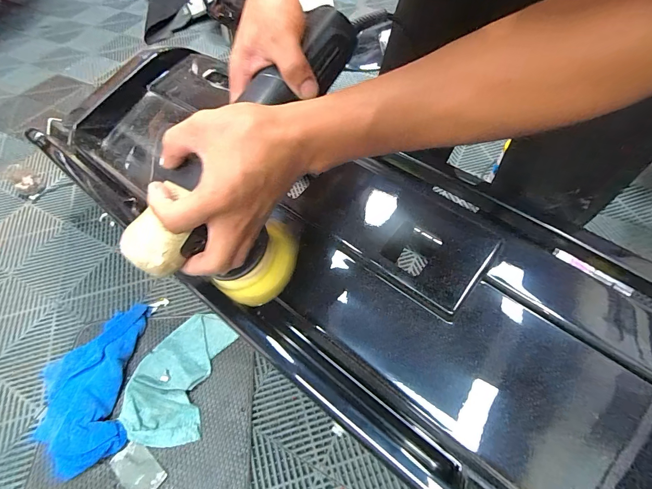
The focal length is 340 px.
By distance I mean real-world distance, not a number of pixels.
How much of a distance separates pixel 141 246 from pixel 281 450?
614 millimetres

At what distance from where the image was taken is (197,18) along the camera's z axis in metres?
1.692

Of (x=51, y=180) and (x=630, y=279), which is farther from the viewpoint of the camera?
(x=51, y=180)

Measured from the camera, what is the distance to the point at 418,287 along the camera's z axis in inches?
15.52

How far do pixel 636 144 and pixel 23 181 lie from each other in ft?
4.924

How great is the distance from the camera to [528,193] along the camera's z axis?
0.481 m

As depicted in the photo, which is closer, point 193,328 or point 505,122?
point 505,122

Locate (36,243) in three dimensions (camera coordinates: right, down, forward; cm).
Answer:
(-85.5, -0.3, 97.7)

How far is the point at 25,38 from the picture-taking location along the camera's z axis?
1557 millimetres

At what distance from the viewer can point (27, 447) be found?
0.684 metres

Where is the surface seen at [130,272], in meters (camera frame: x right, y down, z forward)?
(-0.534, 0.078, 0.912)

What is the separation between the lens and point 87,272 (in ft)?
3.020

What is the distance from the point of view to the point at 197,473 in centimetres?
67.0

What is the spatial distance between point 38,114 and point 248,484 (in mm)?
1572

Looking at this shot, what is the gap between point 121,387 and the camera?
743mm

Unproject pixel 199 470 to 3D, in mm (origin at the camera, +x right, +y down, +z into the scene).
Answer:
(-257, 454, 674)

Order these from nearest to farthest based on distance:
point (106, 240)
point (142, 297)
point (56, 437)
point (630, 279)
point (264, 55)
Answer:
1. point (264, 55)
2. point (630, 279)
3. point (56, 437)
4. point (142, 297)
5. point (106, 240)

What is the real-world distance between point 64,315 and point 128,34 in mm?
1647

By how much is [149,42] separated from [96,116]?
1366 millimetres

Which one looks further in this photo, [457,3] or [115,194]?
[115,194]

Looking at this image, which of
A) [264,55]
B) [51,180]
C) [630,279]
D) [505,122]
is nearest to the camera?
[505,122]

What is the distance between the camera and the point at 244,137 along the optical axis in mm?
241

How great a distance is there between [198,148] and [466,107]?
0.186 m
